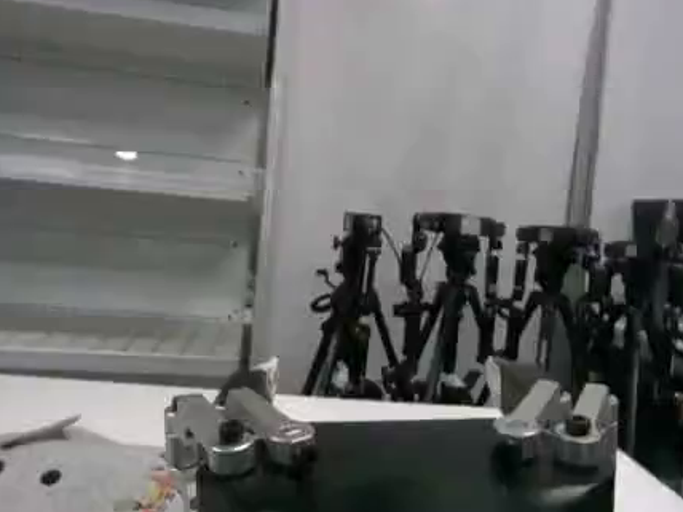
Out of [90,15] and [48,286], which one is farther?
[48,286]

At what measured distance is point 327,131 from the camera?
1.683 metres

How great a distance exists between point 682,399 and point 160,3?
4.942ft

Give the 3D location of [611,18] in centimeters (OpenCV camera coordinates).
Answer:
(96.6, -84.7, 182.3)

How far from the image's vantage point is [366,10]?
170.4cm

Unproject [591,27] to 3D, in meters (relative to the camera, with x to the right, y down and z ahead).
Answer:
(0.889, -0.810, 1.824)

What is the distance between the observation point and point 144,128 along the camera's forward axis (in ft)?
4.791

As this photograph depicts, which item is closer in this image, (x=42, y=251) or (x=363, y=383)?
(x=363, y=383)

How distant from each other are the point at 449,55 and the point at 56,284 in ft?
4.515

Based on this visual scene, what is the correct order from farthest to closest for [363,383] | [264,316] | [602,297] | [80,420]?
[264,316] > [602,297] > [363,383] > [80,420]

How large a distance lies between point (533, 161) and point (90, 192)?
4.592 ft

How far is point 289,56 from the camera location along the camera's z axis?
1601 mm

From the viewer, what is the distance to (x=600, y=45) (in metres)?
1.831

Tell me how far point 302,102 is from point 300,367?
82.5 centimetres

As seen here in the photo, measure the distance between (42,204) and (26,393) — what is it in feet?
2.922

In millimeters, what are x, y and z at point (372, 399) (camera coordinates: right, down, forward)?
(72, 322, 1181)

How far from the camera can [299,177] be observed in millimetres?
1662

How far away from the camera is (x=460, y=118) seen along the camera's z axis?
5.818 ft

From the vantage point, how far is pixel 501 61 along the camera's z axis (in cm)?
178.6

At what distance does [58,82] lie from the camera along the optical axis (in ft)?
4.677

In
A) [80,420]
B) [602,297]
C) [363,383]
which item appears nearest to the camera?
[80,420]

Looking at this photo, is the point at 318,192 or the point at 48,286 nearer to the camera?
the point at 48,286

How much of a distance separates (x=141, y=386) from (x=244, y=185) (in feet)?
1.764
